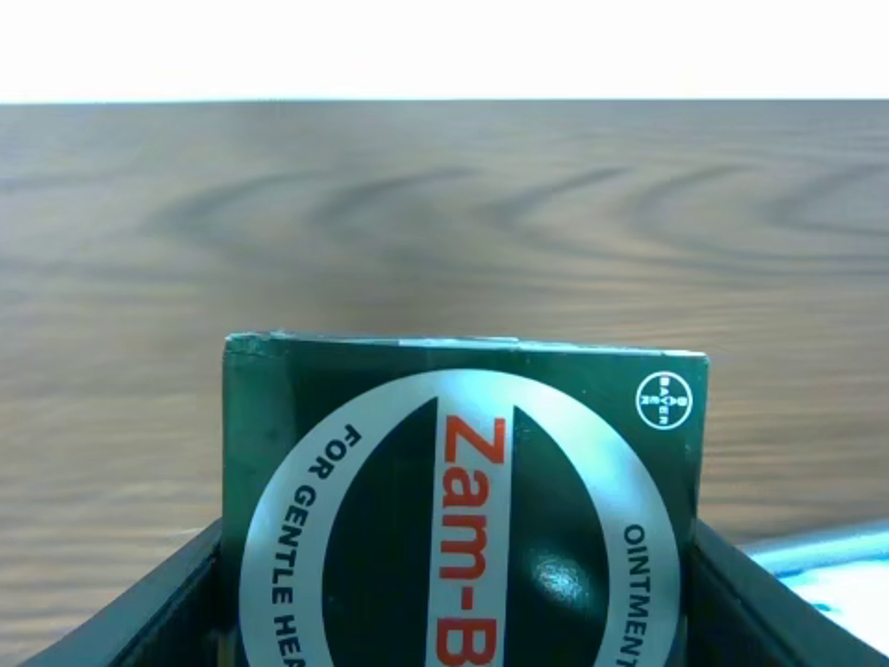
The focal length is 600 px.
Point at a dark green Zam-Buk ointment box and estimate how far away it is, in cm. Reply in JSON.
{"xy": [463, 473], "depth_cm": 7.3}
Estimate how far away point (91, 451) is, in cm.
31.1
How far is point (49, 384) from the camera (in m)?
0.322
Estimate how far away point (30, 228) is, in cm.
35.5
